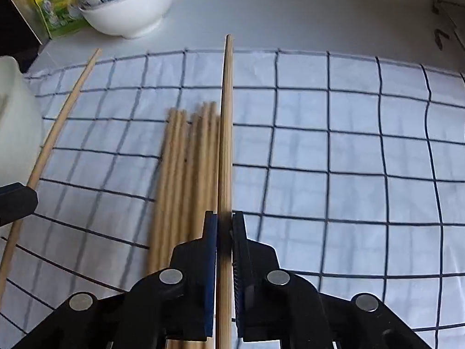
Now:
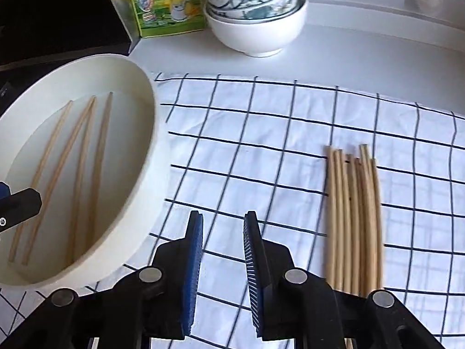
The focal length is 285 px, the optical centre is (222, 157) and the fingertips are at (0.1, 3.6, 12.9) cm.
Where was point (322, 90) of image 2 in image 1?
[172, 55]
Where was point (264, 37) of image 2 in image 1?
[125, 17]
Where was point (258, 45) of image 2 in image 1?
[124, 26]
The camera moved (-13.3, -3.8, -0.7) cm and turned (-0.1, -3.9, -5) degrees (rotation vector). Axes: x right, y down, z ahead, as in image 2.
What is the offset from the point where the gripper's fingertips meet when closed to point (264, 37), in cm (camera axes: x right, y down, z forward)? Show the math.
Match in image 1: (125, 17)
Lens distortion: too large to triangulate
Depth ≈ 31.4 cm
Right of the camera ≈ 5.0 cm
Down from the camera ≈ -14.2 cm
From the fingertips = (right, down, depth) - fingertips = (5.0, -14.2, 31.4) - (0.1, 3.6, 12.9) = (4.9, -17.8, 18.5) cm
If I closed now, would that point be between the fingertips? no
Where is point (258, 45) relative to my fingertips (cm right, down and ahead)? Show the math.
Match in image 1: (124, 26)
Lens distortion: too large to triangulate
Depth ≈ 33.1 cm
Right of the camera ≈ 4.5 cm
Down from the camera ≈ -13.7 cm
From the fingertips = (right, down, depth) - fingertips = (4.5, -13.7, 33.1) - (0.1, 3.6, 12.9) = (4.4, -17.3, 20.2) cm
If I closed now, would that point be between the fingertips? no
